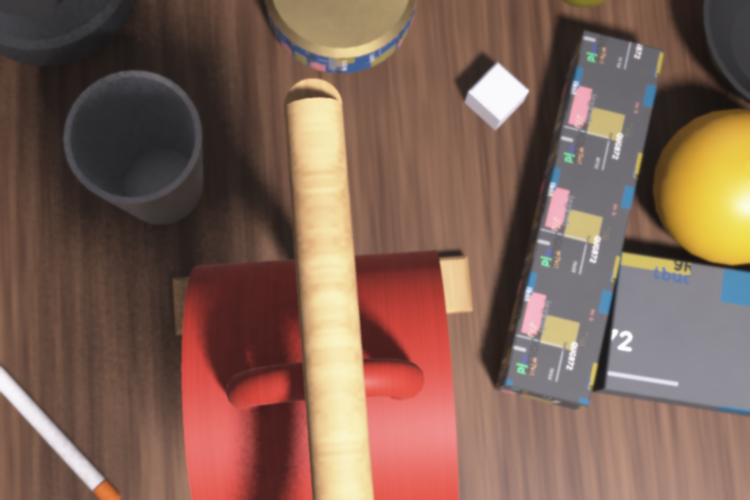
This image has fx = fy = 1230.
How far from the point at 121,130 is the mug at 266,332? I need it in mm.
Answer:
313
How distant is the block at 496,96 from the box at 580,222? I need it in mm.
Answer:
85
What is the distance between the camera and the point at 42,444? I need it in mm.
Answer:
655
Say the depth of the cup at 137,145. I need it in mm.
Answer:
669
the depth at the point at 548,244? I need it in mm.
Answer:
645
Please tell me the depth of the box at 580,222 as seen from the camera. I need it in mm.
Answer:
648
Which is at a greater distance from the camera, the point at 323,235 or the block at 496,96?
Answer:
block at 496,96
